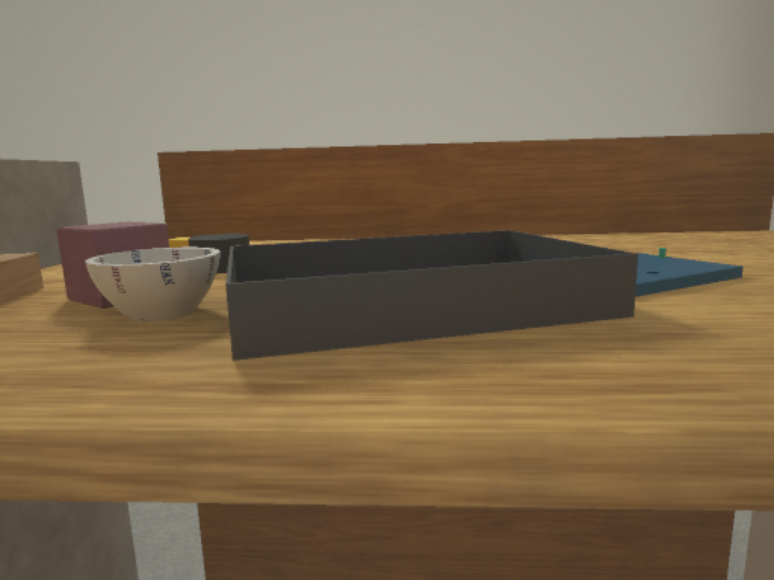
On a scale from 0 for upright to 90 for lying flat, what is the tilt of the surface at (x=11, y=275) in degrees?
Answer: 0
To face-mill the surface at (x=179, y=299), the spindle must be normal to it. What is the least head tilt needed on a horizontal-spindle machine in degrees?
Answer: 33
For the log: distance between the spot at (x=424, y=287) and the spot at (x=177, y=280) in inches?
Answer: 6
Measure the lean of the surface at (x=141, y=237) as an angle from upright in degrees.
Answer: 0
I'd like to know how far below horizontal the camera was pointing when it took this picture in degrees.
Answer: 12
